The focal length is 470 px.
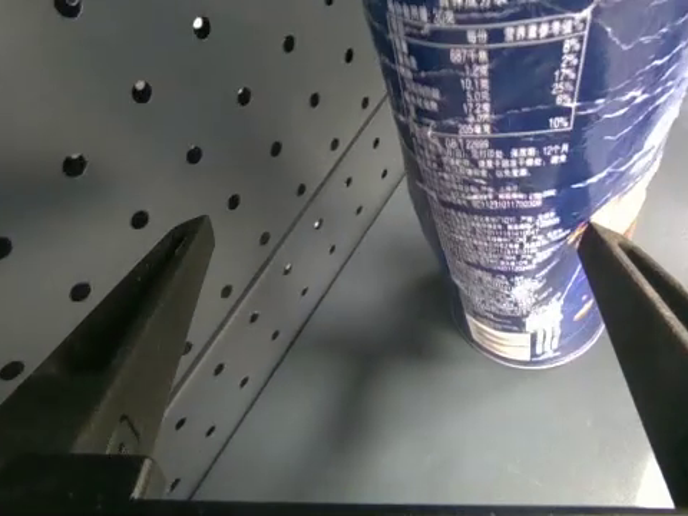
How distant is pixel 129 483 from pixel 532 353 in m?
0.15

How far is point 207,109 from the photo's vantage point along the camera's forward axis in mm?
135

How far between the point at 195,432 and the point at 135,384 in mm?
116

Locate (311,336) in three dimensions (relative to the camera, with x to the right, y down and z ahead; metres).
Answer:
(-0.015, 0.038, 0.227)

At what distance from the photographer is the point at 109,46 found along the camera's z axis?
0.11 metres

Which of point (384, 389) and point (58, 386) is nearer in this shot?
point (58, 386)

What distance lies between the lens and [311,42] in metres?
0.16

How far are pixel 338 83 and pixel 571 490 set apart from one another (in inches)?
6.99

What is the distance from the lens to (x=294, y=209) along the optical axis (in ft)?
0.61

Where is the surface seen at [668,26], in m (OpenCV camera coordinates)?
(0.056, -0.040, 0.078)

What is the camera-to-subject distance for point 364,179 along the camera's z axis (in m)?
0.22

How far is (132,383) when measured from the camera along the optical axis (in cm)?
8.3

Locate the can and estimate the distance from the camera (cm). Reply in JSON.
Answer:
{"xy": [516, 172], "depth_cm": 10.2}

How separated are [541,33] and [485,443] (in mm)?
160

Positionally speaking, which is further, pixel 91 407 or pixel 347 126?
pixel 347 126

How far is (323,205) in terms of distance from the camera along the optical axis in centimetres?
20.3

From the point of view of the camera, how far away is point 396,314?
0.735 ft

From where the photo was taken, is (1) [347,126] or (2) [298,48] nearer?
(2) [298,48]
